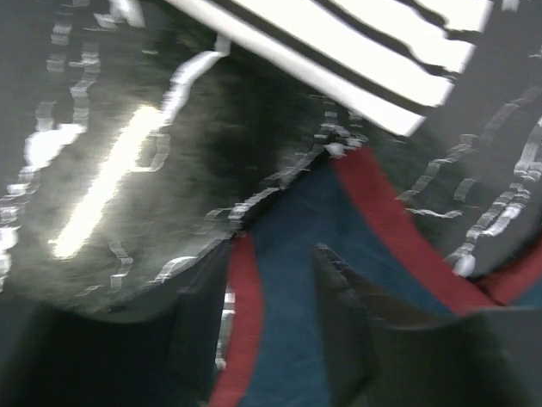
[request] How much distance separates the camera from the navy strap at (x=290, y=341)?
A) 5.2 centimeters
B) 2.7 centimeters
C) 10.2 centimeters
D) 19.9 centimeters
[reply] D
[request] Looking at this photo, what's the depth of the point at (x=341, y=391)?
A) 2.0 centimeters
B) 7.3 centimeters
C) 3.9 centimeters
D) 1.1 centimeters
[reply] B
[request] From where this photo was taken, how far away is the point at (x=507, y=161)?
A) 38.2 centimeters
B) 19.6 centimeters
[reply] B
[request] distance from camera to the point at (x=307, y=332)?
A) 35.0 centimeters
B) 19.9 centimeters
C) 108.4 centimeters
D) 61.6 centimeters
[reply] B
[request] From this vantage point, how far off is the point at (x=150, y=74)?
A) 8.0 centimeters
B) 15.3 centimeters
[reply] B
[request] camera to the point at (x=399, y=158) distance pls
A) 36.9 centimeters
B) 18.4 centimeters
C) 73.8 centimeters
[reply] B
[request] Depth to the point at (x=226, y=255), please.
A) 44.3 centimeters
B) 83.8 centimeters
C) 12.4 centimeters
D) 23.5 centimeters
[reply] C
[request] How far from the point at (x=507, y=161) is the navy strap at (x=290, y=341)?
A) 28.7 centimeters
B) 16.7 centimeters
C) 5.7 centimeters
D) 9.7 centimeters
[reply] B
